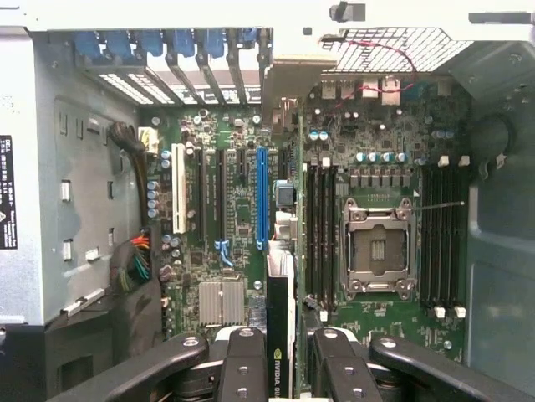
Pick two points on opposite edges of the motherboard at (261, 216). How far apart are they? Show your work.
Physical size ≈ 31.6 cm
Edges: (148, 214), (465, 222)
Apparent size = √((465 − 148)² + (222 − 214)²) = 317 px
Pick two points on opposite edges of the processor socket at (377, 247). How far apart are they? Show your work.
Physical size ≈ 8.3 cm
Edges: (377, 208), (377, 291)
Apparent size = 291 − 208 = 83 px
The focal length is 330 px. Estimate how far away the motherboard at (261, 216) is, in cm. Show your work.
Depth = focal length × physical size / apparent size = 330 × 31.6 / 317 = 32.9 cm
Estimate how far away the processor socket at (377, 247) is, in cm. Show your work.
Depth = focal length × physical size / apparent size = 330 × 8.3 / 83 = 33.0 cm
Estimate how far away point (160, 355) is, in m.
0.091
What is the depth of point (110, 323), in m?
0.221
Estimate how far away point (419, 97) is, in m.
0.322
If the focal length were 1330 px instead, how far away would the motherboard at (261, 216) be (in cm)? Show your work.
Depth = focal length × physical size / apparent size = 1330 × 31.6 / 317 = 132.6 cm
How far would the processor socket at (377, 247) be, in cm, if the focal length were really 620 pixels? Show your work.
Depth = focal length × physical size / apparent size = 620 × 8.3 / 83 = 62.0 cm
